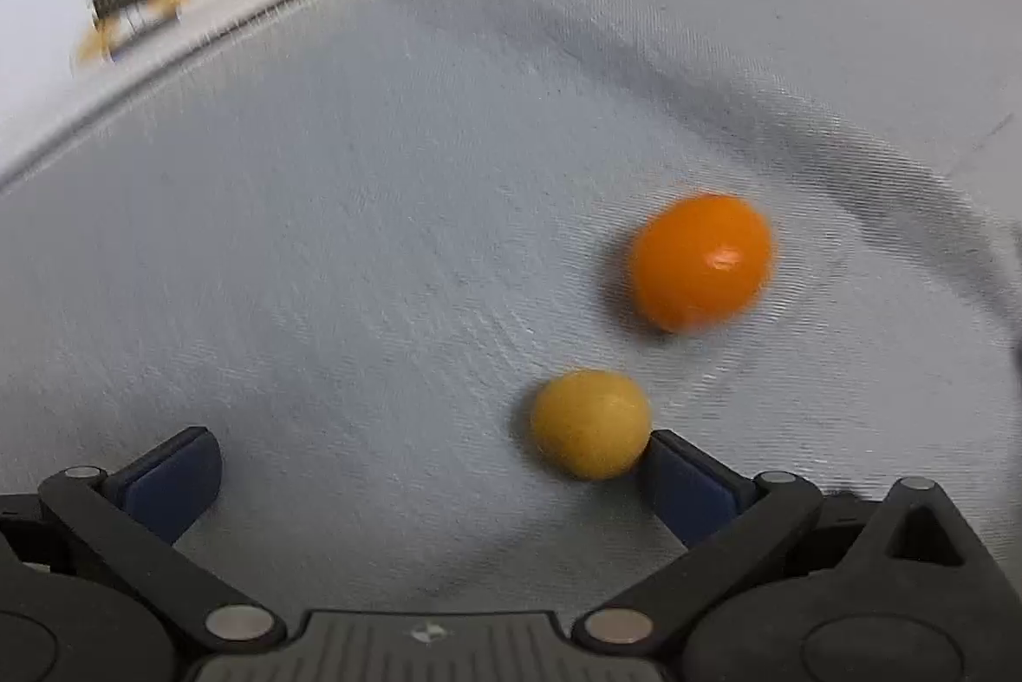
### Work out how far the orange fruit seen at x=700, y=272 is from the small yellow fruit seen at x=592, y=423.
0.045 meters.

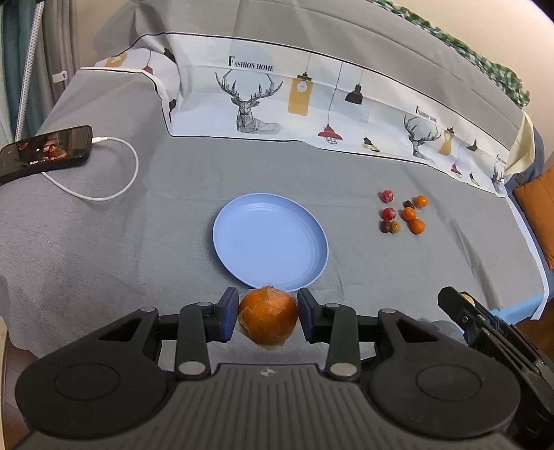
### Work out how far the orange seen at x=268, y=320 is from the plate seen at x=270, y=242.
0.327 meters.

